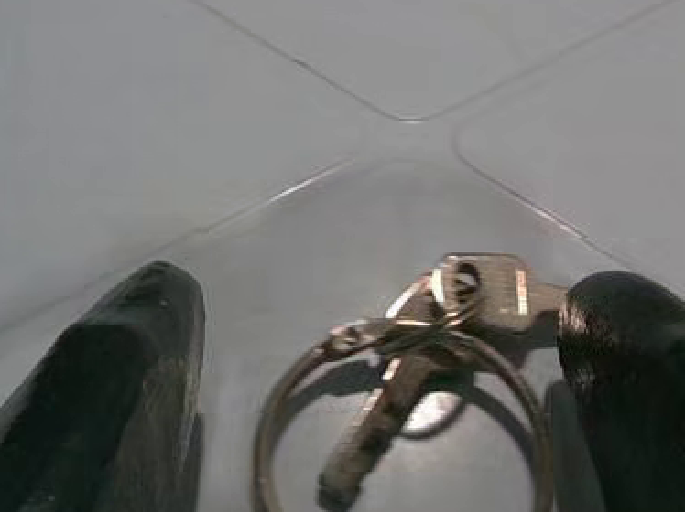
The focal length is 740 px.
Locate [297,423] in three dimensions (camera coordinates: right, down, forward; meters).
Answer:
(-0.007, 0.024, 0.107)

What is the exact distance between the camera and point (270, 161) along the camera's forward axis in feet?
0.48

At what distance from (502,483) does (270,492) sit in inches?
1.22

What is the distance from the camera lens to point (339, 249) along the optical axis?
129 mm

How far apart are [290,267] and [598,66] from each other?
87 millimetres

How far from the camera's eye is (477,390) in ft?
0.36

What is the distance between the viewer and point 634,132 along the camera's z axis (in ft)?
0.49

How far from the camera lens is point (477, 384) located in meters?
0.11

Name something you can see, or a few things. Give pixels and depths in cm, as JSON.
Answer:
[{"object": "keys", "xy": [409, 441], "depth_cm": 10.5}]

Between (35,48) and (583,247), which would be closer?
(583,247)

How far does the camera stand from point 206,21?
0.590 feet

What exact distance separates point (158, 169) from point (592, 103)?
0.09 metres

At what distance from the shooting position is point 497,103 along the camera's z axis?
15.7cm

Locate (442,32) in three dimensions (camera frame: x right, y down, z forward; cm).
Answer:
(2.3, -5.2, 17.5)

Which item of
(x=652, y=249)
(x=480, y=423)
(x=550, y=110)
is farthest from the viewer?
(x=550, y=110)

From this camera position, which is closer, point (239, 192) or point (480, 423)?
point (480, 423)

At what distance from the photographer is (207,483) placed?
101 millimetres
